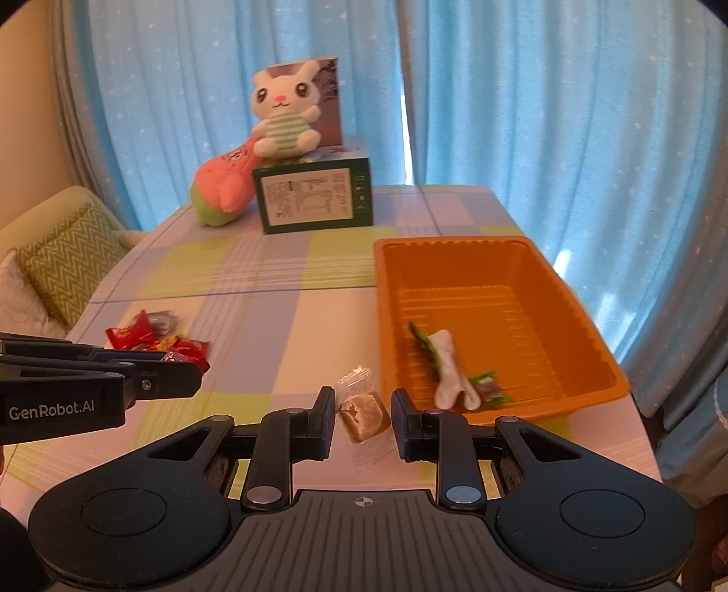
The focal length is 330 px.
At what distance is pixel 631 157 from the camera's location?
0.578 meters

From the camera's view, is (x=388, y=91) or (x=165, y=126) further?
(x=165, y=126)

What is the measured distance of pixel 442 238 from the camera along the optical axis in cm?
42.3

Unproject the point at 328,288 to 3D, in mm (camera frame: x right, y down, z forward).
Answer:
(-46, -36, 463)

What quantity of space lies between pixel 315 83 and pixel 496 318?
0.519 meters

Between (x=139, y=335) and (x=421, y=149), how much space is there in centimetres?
70.2

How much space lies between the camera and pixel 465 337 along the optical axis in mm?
377

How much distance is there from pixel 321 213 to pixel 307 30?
0.554 m

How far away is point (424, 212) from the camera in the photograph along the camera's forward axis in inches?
24.83

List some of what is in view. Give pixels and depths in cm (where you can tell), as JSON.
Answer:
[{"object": "white-and-green wrapped sweet", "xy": [448, 374], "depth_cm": 30.6}, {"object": "clear-wrapped brown candy", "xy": [364, 417]}]

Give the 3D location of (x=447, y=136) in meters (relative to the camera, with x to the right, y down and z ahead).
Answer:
(0.215, -0.447, 0.757)

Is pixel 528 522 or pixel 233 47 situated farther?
pixel 233 47

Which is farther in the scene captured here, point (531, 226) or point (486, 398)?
point (531, 226)

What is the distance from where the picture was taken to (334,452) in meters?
0.282

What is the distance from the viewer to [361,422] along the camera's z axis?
0.135 meters

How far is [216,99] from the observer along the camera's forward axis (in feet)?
2.539

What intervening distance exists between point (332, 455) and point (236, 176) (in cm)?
55.1

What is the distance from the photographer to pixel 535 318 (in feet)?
1.225
